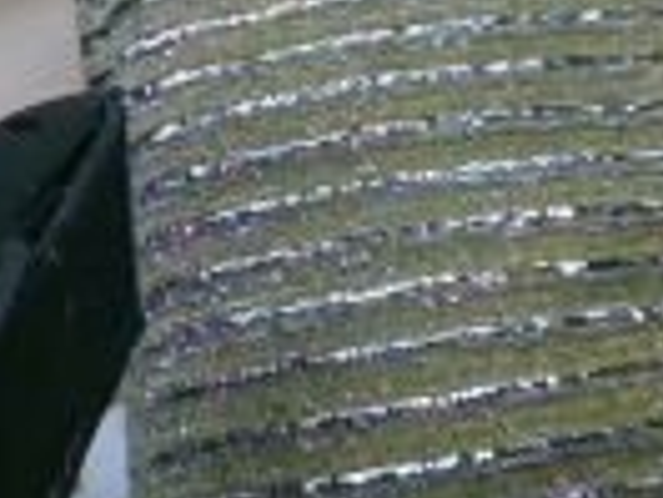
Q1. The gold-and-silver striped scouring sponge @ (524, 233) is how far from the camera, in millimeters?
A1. About 127 mm from the camera.

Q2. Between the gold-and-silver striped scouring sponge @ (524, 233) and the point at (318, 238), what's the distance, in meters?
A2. ~0.024 m

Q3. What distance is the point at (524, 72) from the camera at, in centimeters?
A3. 13.2 cm or so.

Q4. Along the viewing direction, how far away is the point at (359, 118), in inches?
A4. Maybe 5.2 in.

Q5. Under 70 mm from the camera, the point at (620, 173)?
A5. No

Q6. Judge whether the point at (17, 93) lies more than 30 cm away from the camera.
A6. No

